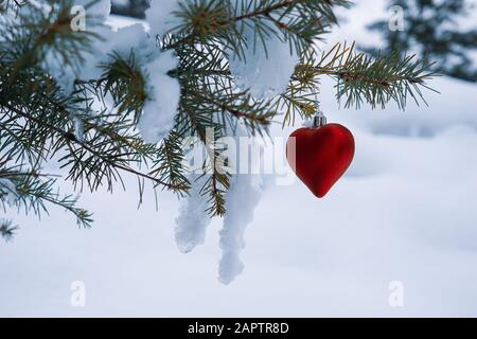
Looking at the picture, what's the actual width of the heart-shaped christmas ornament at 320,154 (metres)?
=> about 0.064 metres
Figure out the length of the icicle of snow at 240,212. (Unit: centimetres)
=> about 14.4 centimetres
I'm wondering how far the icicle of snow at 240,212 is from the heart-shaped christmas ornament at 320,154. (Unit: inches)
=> about 3.6 inches
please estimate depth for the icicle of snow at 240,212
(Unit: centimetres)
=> about 73.7 centimetres
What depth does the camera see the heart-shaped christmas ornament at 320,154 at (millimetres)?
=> about 734 millimetres
